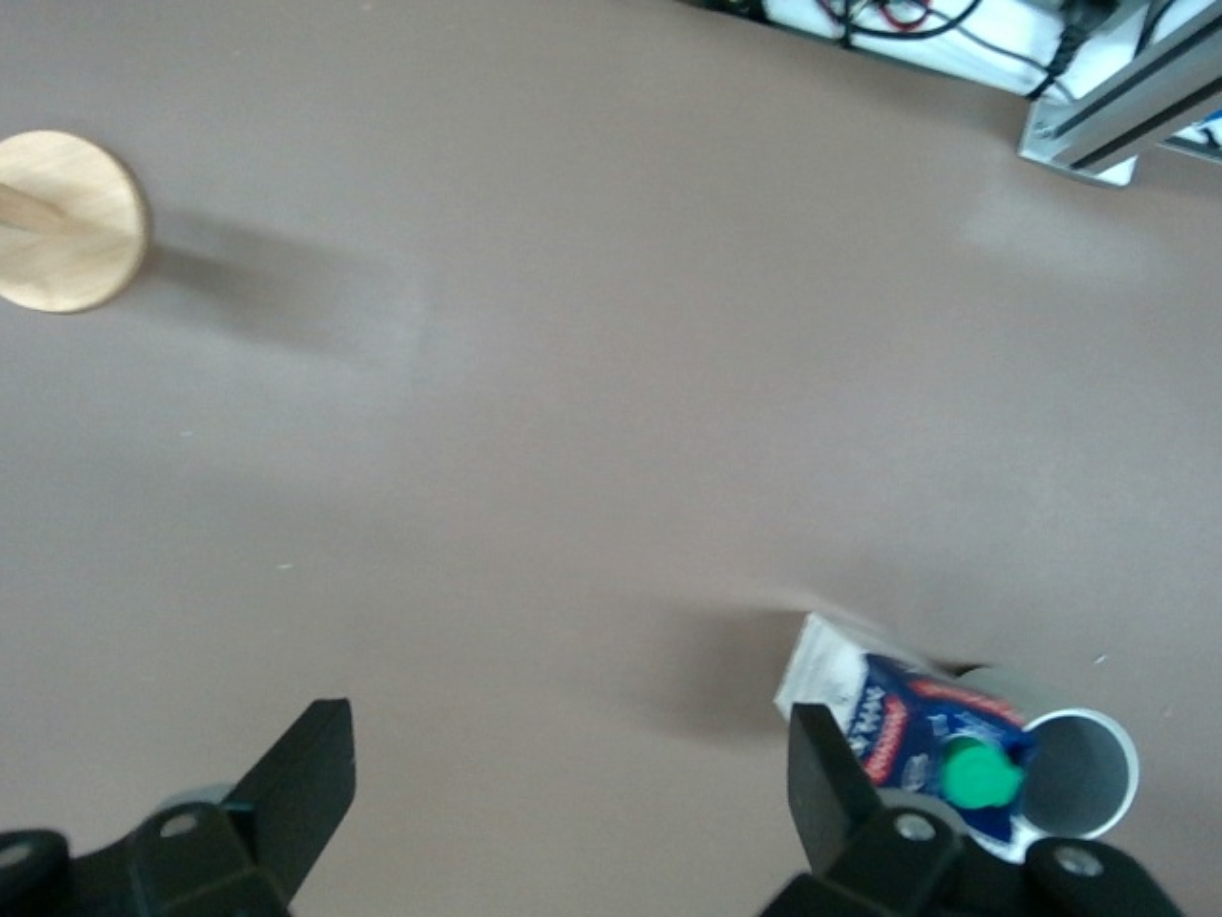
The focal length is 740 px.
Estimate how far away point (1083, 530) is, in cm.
53.6
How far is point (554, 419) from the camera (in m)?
0.531
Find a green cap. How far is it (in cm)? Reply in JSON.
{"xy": [982, 778], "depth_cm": 32.9}
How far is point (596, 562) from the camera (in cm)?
53.5
